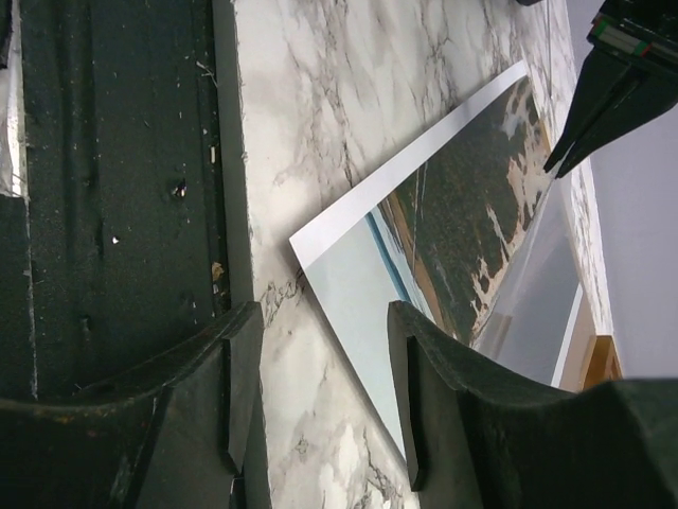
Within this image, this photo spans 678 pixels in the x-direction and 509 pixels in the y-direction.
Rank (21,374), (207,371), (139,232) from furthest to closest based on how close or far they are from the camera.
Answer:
(139,232) → (21,374) → (207,371)

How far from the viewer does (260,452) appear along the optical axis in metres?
0.165

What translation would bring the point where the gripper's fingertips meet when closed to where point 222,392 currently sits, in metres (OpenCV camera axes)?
(-0.021, 0.011, -0.055)

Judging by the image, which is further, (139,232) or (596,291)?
(596,291)

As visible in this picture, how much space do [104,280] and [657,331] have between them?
0.800m

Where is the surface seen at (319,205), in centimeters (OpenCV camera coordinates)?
(-1.1, -2.6, 20.7)

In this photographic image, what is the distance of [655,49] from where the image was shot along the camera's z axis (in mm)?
217

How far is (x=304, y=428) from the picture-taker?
18.2 cm

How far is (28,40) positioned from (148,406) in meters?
0.125

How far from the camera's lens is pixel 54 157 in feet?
0.408

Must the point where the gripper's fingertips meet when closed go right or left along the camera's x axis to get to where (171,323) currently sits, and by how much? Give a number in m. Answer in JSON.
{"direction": "left", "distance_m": 0.054}

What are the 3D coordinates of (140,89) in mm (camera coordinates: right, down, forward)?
(-72, -60, 148)

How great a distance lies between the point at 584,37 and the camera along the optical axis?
727 millimetres

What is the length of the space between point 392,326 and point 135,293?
0.086 metres

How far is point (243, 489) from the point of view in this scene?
0.524 feet

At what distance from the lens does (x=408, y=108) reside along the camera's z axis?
0.282 meters

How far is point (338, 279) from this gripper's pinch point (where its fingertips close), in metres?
0.052

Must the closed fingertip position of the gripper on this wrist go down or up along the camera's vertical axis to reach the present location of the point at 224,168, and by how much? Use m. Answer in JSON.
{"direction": "up", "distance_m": 0.057}

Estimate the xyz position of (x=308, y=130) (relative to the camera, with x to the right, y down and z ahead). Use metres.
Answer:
(-0.017, -0.063, 0.208)

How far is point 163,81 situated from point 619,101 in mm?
243

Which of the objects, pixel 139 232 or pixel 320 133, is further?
pixel 320 133

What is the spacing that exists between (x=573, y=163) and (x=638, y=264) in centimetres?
53.8

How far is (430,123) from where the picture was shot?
0.303 meters

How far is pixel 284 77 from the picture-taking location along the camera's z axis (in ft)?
0.655

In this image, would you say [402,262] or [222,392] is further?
[402,262]

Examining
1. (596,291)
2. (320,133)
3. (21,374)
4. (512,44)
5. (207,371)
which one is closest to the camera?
(207,371)

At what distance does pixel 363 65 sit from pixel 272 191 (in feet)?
0.378
